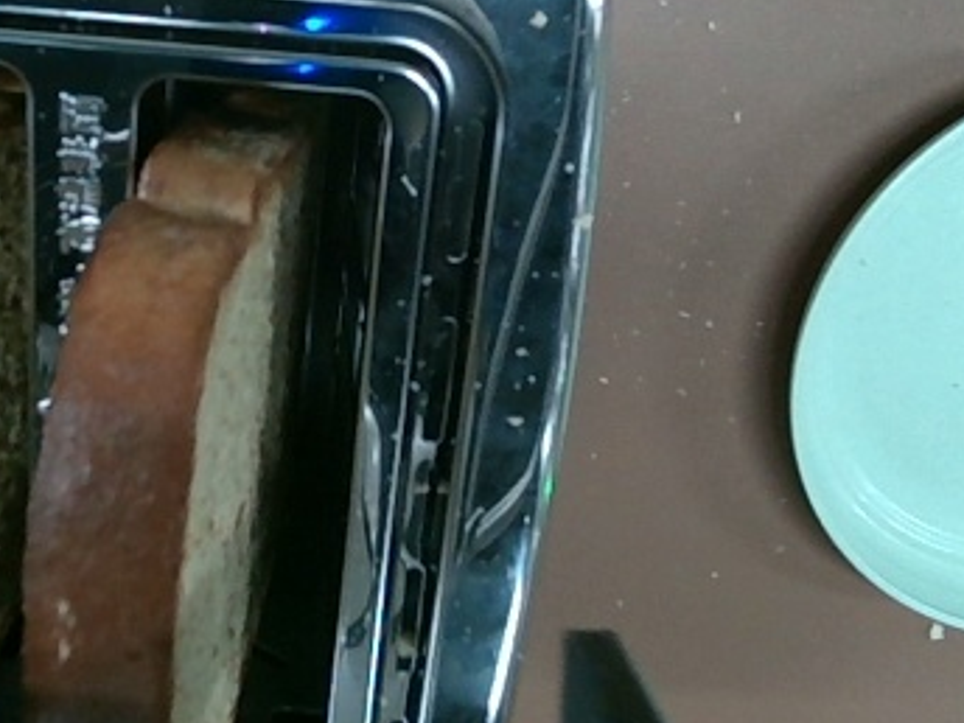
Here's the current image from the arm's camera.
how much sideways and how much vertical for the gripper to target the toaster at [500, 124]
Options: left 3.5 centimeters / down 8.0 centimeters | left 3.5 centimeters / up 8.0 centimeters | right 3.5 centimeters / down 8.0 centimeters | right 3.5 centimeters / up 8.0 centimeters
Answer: right 3.5 centimeters / up 8.0 centimeters
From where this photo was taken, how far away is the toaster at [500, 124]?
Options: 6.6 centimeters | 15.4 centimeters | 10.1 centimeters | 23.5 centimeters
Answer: 15.4 centimeters
